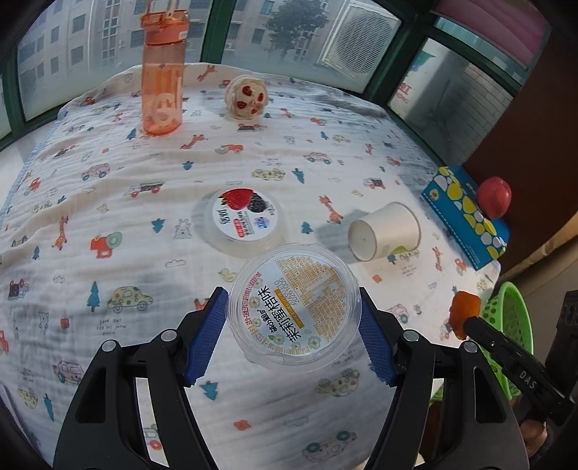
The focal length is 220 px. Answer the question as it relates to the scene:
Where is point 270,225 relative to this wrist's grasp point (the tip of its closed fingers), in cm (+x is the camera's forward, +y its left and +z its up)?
(11.6, 2.2, 4.4)

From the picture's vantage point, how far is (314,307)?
110mm

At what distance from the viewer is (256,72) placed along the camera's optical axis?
0.495 m

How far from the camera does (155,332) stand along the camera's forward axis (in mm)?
162

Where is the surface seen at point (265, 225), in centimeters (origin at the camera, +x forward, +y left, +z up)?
(24.5, 2.8, 0.9)

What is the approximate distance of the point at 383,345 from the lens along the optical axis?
0.244 feet

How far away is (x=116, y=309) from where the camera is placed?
15.8cm

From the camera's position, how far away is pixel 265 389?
0.164m

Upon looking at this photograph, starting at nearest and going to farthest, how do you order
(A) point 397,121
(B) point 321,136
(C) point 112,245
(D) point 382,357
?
(D) point 382,357
(C) point 112,245
(B) point 321,136
(A) point 397,121

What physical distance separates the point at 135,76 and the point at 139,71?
0.014 m

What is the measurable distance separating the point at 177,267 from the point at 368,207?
0.292 metres

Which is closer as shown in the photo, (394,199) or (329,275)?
(329,275)

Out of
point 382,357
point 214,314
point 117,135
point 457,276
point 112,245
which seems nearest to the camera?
point 382,357

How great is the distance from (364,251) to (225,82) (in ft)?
1.670

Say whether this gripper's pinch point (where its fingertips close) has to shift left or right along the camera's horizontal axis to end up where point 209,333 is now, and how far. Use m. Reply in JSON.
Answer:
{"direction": "left", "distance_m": 0.036}

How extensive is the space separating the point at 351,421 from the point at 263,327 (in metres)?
0.166

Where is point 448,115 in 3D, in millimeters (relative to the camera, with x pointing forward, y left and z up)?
(876, -873, 658)

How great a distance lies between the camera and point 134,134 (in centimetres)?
28.5

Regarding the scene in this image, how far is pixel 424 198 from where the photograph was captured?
0.432 meters

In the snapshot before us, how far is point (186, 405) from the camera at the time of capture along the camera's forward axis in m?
0.045

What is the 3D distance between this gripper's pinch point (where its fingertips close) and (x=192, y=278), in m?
0.123

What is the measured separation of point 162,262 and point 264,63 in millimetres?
598

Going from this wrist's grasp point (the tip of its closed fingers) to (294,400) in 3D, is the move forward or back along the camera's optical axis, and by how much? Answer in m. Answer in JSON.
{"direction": "forward", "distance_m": 0.033}

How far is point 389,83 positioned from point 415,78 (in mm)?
269

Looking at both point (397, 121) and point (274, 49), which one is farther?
point (397, 121)

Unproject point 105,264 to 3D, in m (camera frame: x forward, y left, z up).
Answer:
(0.175, 0.198, -0.032)

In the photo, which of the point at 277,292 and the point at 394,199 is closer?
the point at 277,292
